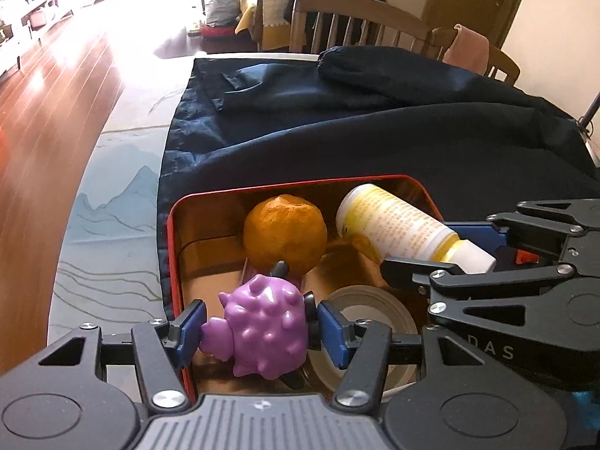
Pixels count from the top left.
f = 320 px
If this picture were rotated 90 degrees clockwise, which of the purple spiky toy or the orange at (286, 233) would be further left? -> The purple spiky toy
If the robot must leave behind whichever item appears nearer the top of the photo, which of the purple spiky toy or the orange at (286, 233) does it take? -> The purple spiky toy
